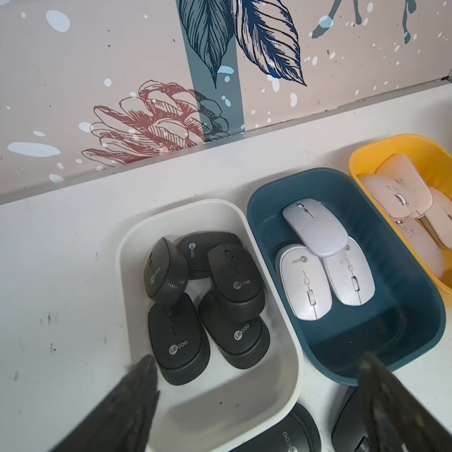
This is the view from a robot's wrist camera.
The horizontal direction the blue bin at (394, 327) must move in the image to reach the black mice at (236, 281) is left.
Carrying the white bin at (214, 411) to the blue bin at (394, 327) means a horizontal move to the right in the frame.
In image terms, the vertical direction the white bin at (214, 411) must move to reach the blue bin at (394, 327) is up.
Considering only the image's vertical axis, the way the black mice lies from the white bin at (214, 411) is up.
